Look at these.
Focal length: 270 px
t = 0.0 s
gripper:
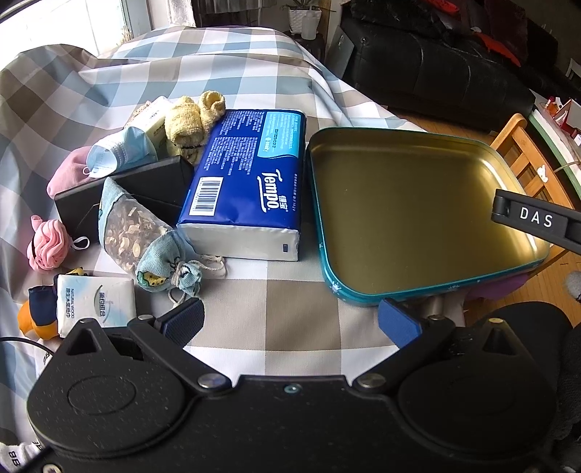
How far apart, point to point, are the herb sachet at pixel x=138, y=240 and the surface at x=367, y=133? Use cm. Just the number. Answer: 27.4
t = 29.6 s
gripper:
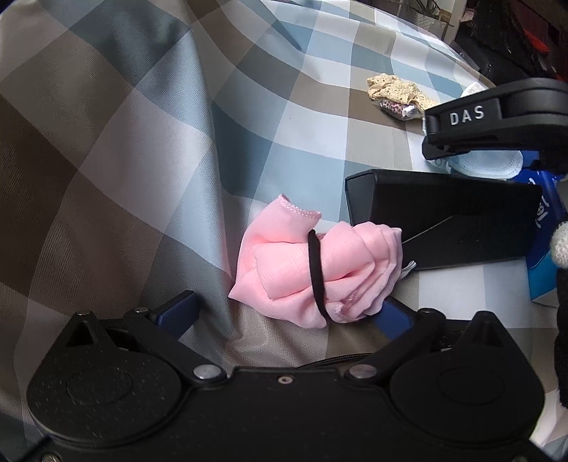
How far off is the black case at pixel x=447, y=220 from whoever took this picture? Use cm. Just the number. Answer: 14.2
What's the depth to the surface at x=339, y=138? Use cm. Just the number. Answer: 22.4
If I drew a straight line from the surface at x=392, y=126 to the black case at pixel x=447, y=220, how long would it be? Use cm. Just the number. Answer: 13.8
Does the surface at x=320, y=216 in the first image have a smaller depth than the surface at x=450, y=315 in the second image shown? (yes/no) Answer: no
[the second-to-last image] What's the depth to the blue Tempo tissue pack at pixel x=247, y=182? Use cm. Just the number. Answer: 21.3
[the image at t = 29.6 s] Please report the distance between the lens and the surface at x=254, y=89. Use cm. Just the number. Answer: 22.0
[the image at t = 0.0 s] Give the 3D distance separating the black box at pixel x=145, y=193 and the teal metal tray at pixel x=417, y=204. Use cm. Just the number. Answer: 29.0
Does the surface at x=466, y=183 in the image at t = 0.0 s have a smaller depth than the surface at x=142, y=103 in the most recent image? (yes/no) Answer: no
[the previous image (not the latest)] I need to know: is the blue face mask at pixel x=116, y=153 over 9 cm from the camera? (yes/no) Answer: yes
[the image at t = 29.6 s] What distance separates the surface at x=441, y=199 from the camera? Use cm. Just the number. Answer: 13.7
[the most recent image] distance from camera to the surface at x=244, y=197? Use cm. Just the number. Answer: 18.2
